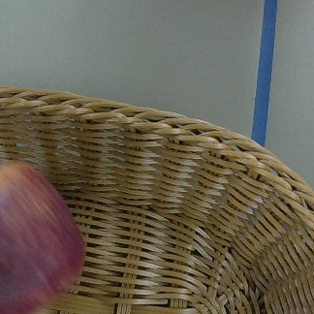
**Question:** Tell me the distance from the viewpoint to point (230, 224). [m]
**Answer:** 0.273 m.

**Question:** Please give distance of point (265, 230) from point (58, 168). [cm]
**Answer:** 13.0 cm.

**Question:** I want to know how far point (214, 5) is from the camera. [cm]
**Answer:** 34.1 cm.

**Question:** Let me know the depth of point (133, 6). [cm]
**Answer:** 33.9 cm.

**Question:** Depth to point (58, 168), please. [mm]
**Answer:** 279 mm.

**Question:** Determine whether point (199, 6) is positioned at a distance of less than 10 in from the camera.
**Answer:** Nope.

